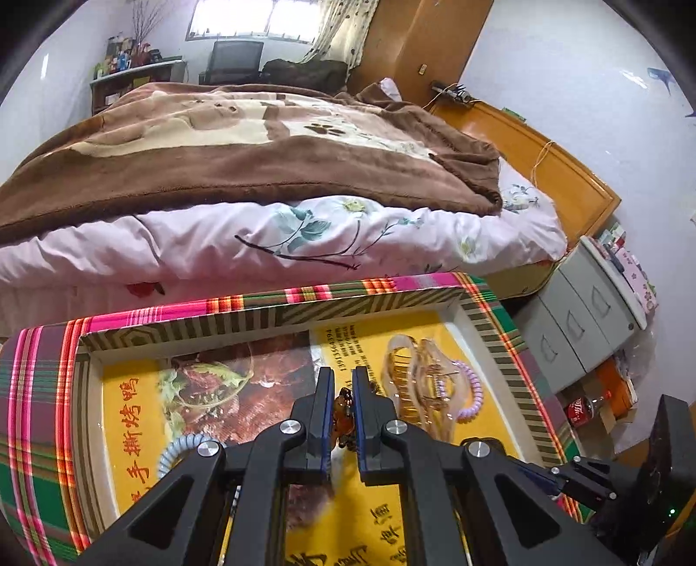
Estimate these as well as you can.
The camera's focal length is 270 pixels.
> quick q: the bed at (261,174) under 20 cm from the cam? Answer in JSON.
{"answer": false}
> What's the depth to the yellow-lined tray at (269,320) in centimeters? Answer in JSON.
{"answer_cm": 17.7}
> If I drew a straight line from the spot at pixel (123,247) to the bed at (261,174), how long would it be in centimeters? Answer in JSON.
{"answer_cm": 27.2}
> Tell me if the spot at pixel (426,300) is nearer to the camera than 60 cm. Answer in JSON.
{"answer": true}
